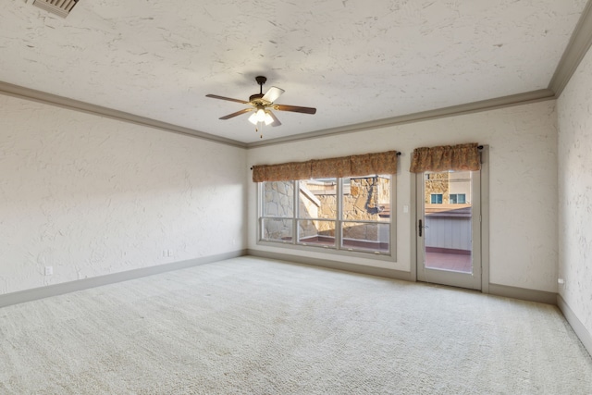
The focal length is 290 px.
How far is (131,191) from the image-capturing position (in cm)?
470

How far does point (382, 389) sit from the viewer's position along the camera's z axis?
78.3 inches

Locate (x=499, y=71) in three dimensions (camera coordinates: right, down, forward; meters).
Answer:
(2.19, -1.35, 3.11)

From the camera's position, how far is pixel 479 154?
4055 mm

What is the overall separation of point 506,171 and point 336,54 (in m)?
2.87

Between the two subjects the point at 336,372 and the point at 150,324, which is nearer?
the point at 336,372

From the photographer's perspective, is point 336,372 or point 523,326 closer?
point 336,372

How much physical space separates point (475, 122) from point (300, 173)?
10.1 ft

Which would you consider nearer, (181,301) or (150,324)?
(150,324)

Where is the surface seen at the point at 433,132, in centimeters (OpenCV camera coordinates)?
(212, -100, 447)

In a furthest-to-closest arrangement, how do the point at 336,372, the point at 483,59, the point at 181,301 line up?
the point at 181,301 > the point at 483,59 > the point at 336,372

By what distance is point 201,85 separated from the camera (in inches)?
138

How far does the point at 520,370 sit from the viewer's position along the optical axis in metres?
2.21

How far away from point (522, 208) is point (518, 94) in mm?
1469

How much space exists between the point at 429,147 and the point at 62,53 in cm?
467

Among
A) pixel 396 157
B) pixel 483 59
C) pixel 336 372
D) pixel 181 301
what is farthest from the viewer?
pixel 396 157

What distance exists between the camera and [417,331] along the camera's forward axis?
112 inches

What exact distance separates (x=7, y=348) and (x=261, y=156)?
16.2 ft

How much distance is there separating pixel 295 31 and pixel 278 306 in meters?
2.94

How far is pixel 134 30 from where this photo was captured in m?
2.41

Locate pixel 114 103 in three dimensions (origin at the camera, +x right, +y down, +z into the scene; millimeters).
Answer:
(-2596, -1347, 4129)

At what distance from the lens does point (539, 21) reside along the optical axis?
2.26 meters

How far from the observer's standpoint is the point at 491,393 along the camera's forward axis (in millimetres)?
1951
